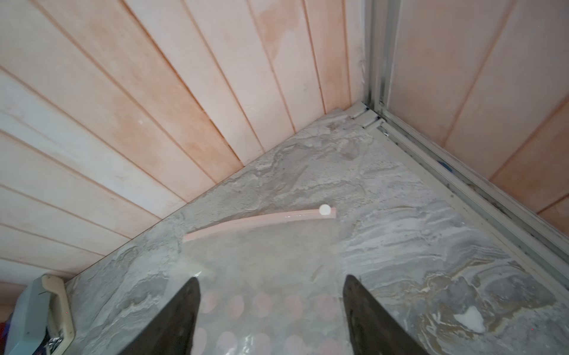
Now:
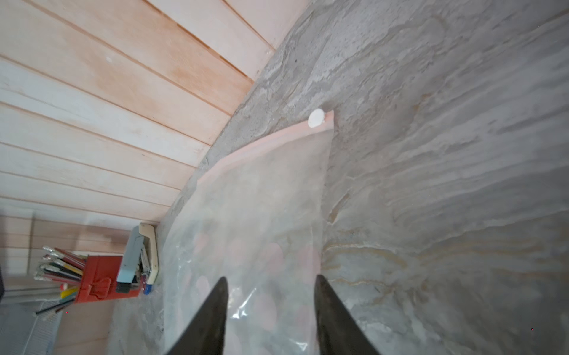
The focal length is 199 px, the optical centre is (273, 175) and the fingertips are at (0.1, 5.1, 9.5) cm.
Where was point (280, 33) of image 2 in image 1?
[271, 143]
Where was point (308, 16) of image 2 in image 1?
[292, 144]
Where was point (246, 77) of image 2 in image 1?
[239, 161]
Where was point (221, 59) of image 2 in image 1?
[228, 146]
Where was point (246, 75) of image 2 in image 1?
[240, 160]
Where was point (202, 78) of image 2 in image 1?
[208, 154]
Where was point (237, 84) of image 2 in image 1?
[231, 164]
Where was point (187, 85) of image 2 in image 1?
[194, 155]
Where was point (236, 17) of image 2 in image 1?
[248, 126]
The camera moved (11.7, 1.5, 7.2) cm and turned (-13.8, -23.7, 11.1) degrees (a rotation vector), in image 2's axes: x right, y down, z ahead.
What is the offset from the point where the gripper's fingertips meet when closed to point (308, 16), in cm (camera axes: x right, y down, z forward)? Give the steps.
Match in image 1: (292, 144)
Lens distortion: small
With the camera's turn undone = (292, 144) rotated by (13.8, 23.7, -11.1) degrees = (376, 70)
Shift in x = 376 - 308 = 68 px
Pixels from centre = 376 - 273 = 103 px
Depth = (focal length * move right - pixels from centre * move ahead) / shift = (199 * 11.7 - 103 * 7.2) / 68 = (2328.3 - 741.6) / 68 = 1586.7 / 68 = 23.3 cm
Right of the camera ~ 4.2 cm
Down from the camera ~ -17.4 cm
From the fingertips = (right, down, depth) - fingertips = (4.2, -17.4, 23.3) - (0.1, 5.1, 9.5) = (4.1, -22.5, 13.8) cm
If I closed now, would that point be between the fingertips? no
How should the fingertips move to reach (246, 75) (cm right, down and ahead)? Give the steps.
Match in image 1: (240, 160)
Lens distortion: small
With the camera's turn undone = (240, 160) rotated by (13.8, 23.7, -11.1) degrees = (317, 108)
Shift in x = 317 - 246 = 71 px
Pixels from centre = 317 - 273 = 44 px
Depth = (focal length * move right - pixels from centre * move ahead) / shift = (199 * 11.7 - 44 * 7.2) / 71 = (2328.3 - 316.8) / 71 = 2011.5 / 71 = 28.3 cm
Right of the camera ~ -3.7 cm
Down from the camera ~ -13.2 cm
From the fingertips = (right, down, depth) - fingertips = (-3.7, -13.2, 28.3) - (0.1, 5.1, 9.5) = (-3.8, -18.3, 18.8) cm
If I closed now, would that point be between the fingertips? no
